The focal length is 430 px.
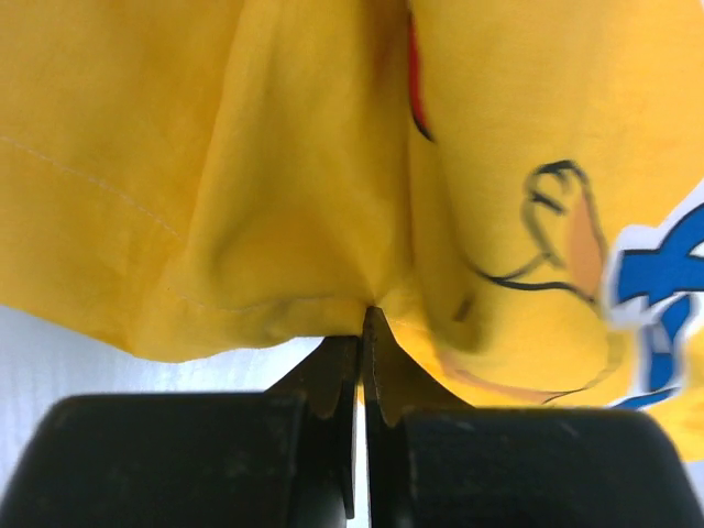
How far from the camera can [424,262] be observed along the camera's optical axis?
130 mm

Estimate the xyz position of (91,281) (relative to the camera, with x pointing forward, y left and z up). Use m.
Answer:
(0.119, 0.074, -0.005)

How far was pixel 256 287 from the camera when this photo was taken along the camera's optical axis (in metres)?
0.12

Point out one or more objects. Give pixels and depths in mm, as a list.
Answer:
- yellow cloth [330,165]: 115 mm

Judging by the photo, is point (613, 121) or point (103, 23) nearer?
point (103, 23)

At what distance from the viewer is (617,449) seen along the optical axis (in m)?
0.03

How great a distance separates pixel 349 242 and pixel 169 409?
3.71 inches

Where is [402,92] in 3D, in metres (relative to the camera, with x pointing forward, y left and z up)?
(0.111, -0.011, 0.044)

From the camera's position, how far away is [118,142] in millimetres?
105

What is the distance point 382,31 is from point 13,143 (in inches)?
3.52

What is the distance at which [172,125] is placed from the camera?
105 mm

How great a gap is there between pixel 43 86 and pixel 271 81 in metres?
0.05

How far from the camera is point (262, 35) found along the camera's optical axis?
3.69 inches

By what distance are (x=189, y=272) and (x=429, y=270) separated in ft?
0.23

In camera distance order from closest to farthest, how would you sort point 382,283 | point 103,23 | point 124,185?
point 103,23, point 124,185, point 382,283

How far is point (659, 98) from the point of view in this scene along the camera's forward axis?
116mm

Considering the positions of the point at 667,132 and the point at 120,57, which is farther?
the point at 667,132

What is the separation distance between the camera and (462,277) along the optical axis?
130mm
